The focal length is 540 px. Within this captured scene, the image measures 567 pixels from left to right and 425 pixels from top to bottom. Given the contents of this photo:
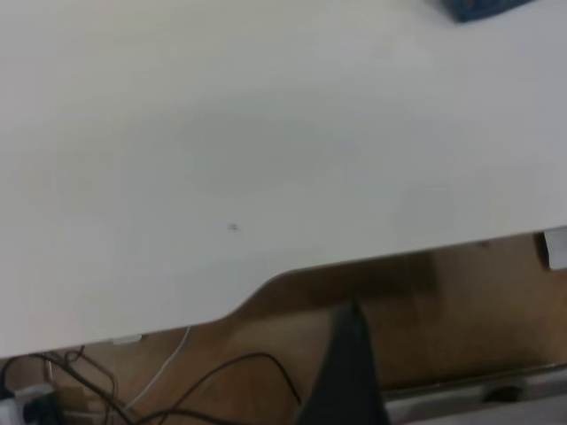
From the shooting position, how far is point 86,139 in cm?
39.5

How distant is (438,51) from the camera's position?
1.387ft

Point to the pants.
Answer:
(483, 10)

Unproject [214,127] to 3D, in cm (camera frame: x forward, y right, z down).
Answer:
(40.2, -5.5, -6.7)

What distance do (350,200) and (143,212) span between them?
14.5 cm

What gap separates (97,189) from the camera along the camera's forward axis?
385 millimetres

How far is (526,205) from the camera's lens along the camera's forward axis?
388 millimetres

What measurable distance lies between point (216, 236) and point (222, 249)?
0.01m

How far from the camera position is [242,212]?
38.1cm

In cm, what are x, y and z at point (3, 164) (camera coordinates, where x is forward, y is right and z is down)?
(39.3, -20.4, -3.9)

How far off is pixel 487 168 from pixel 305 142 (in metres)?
0.13

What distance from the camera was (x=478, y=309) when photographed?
47.4 centimetres

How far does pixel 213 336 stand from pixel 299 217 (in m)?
0.15

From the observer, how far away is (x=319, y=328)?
18.44 inches

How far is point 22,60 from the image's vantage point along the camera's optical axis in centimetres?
41.3
